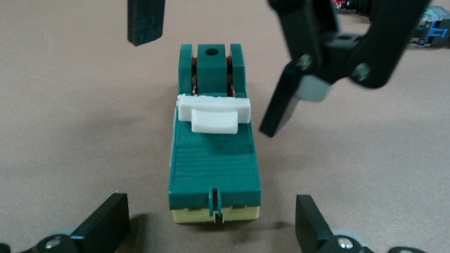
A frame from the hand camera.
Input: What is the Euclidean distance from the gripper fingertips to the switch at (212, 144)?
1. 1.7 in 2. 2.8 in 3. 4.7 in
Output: 1
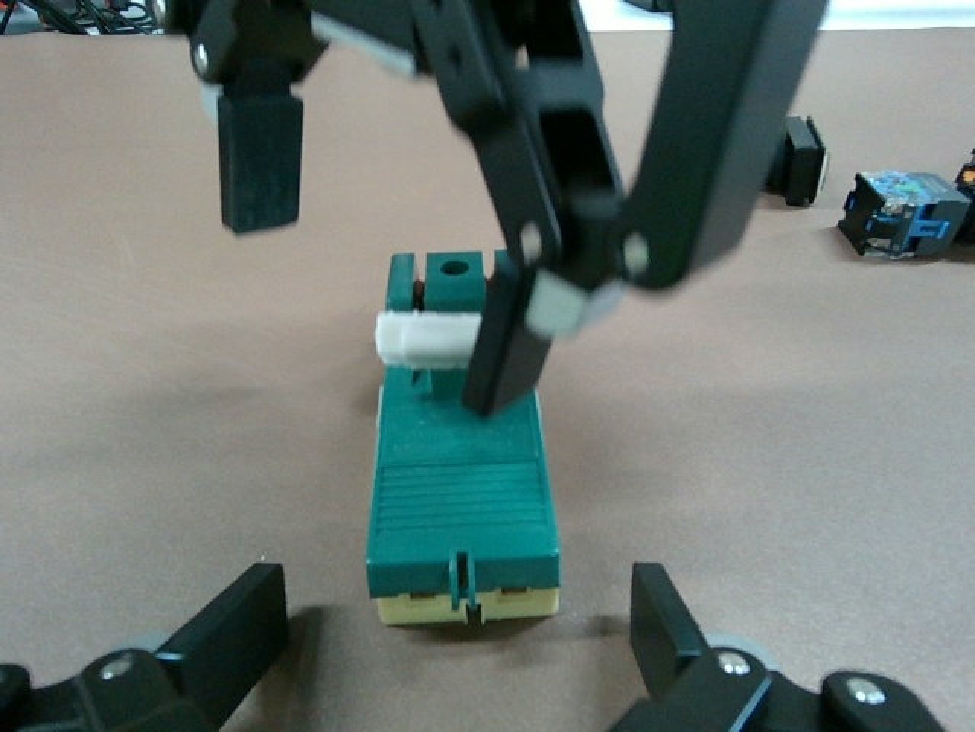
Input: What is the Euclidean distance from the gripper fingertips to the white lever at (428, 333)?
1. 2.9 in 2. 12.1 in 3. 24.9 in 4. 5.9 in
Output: 1
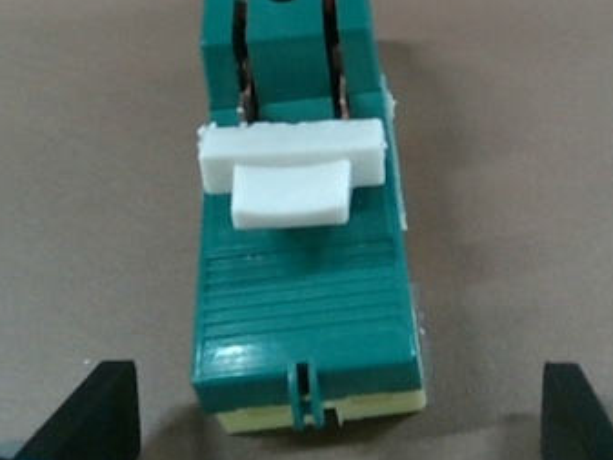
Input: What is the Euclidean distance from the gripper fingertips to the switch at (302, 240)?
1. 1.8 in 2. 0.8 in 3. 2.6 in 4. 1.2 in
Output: 1
